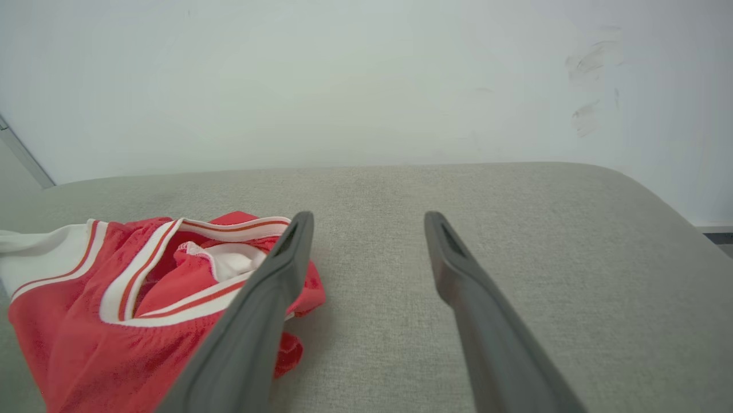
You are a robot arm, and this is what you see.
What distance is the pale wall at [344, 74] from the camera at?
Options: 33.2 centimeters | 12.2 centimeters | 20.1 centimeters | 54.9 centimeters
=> 54.9 centimeters
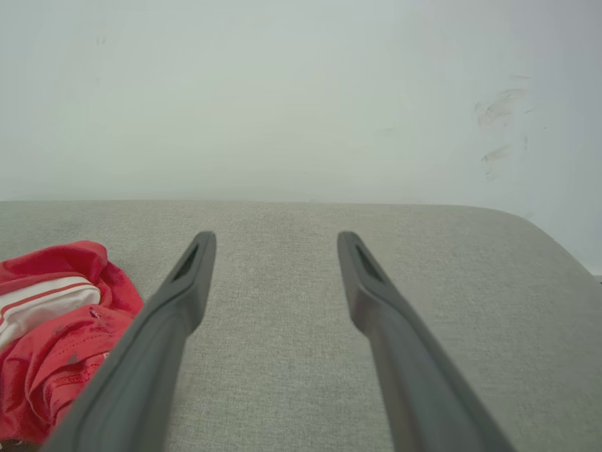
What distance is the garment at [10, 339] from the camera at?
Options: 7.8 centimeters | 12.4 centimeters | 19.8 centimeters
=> 19.8 centimeters
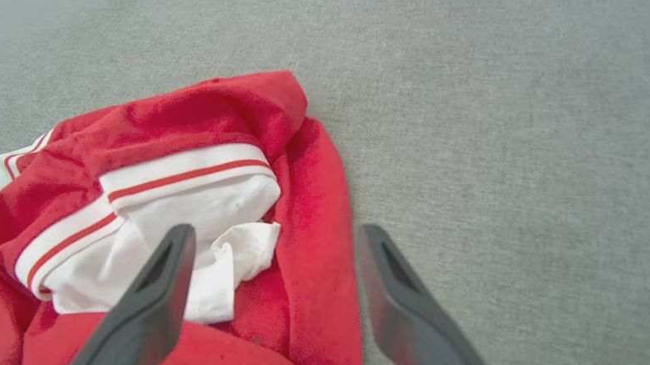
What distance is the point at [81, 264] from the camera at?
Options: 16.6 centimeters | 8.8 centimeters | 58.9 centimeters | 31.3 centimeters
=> 16.6 centimeters
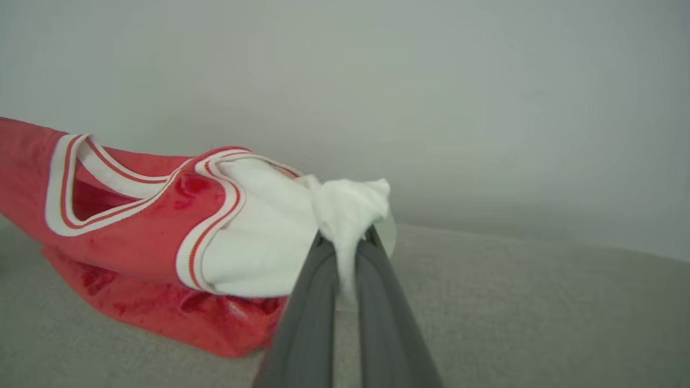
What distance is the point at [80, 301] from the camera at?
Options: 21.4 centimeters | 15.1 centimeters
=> 21.4 centimeters
